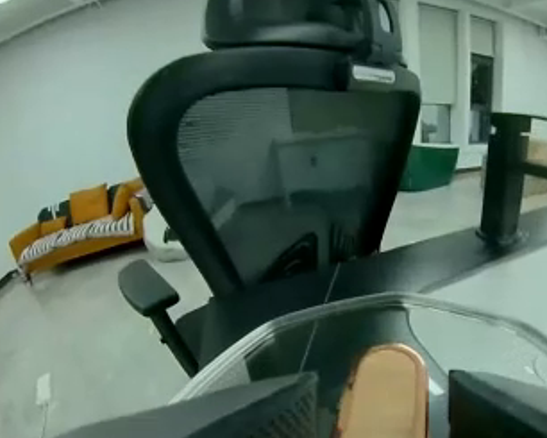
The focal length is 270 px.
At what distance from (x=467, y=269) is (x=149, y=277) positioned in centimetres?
60.0

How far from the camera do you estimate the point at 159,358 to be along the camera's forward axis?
1.339 meters

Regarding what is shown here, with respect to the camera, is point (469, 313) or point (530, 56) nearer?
point (469, 313)

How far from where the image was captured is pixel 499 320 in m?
0.168

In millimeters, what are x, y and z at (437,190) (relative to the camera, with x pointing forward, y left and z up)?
(2904, -1969, 399)

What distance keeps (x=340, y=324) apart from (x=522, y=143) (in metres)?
0.309

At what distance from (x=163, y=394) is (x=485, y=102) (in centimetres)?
511.5

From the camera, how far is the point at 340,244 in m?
0.540

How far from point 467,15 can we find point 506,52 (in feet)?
3.065

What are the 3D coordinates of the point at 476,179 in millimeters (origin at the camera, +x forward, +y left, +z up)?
(3064, -2786, 639)

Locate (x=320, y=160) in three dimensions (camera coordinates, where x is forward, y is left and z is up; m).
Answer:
(0.383, -0.064, 0.085)

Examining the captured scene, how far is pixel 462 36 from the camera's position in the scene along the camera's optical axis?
2912 mm

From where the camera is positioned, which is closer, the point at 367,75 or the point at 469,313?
the point at 469,313

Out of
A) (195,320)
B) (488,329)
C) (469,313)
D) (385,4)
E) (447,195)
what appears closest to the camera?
(488,329)

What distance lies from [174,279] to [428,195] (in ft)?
8.874

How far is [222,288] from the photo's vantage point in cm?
35.5

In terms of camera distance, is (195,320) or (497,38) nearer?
(195,320)

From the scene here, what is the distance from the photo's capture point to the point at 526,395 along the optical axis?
4.0 centimetres

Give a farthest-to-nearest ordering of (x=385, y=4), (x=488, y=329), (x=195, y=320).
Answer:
(x=195, y=320)
(x=385, y=4)
(x=488, y=329)

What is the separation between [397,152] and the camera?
52.1cm

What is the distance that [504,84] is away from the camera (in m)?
2.995

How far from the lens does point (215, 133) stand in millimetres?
273

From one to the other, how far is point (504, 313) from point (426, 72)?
163.58 inches
